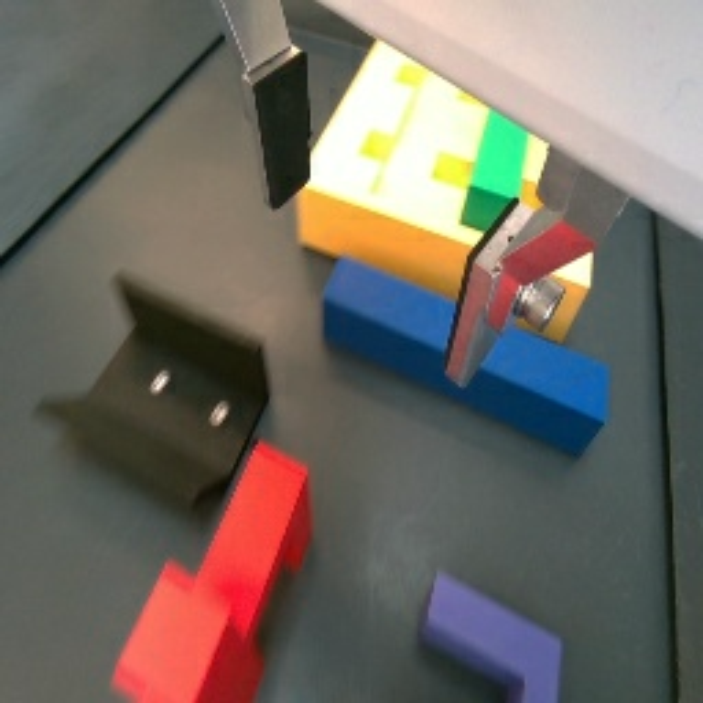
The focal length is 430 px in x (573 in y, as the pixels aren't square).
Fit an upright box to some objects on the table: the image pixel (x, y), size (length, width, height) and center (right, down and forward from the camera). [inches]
blue rectangular block: [556, 394], [7.8, 1.5, 1.5], [3.0, 0.1, 12.5] in
black metal bracket: [185, 396], [4.7, 3.3, 1.8], [-5.1, 0.9, 11.2] in

